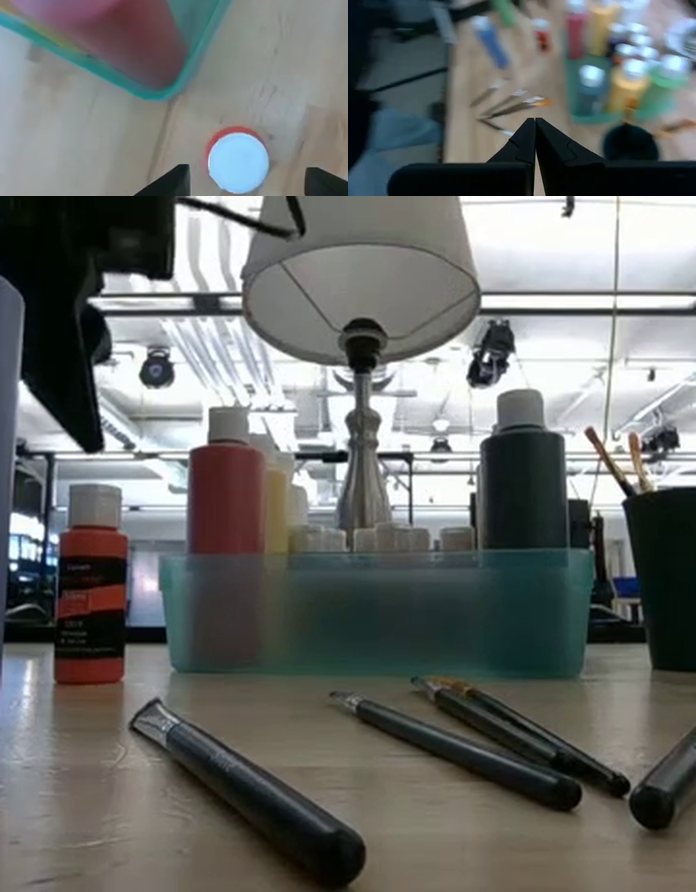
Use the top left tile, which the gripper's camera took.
### Would the hand remain short of the small red paint bottle at column 238, row 160 following a 0.9 centimeters forward move along its axis? True or false?
true

### L/R offset to the teal tray at column 198, row 42 from the tips? No need to be exact.
left: 3 centimeters

### What advance is still needed to bring the fingertips level with the teal tray at column 198, row 42? No need to be exact.
about 15 centimeters

### Need the vertical delta between the gripper's pointing axis and the teal tray at column 198, row 42 in tool coordinates. No need to be exact.
up: 3 centimeters

